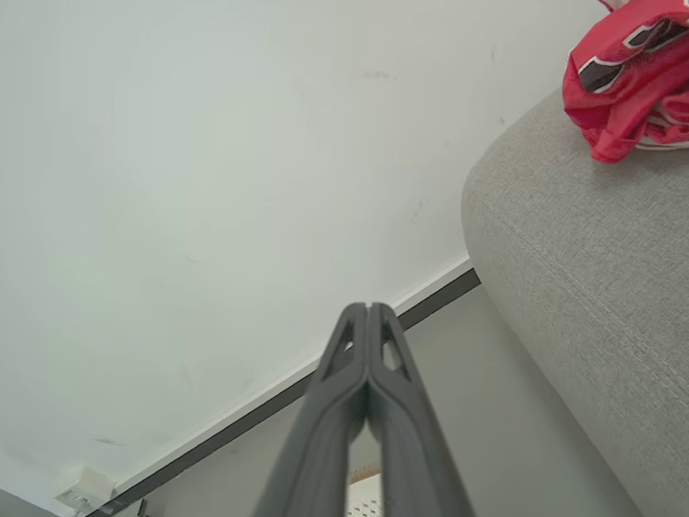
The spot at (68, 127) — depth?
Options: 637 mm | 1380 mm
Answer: 637 mm
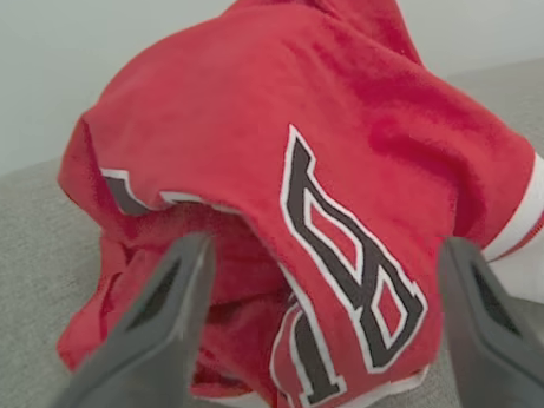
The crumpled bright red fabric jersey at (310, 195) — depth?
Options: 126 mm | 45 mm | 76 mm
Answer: 126 mm
